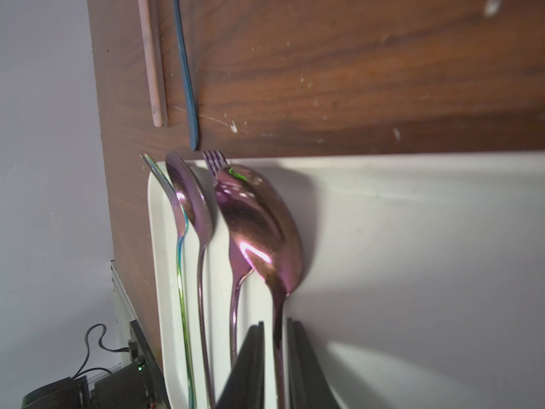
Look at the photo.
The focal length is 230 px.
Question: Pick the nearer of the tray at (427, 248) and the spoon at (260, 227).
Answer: the tray

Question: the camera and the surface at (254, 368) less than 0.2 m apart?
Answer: yes

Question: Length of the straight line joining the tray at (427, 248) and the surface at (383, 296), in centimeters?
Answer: 1.9 cm

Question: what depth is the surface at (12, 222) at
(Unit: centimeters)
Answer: 42.1 cm

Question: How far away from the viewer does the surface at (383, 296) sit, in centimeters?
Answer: 6.9 cm

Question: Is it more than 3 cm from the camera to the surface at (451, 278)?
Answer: yes

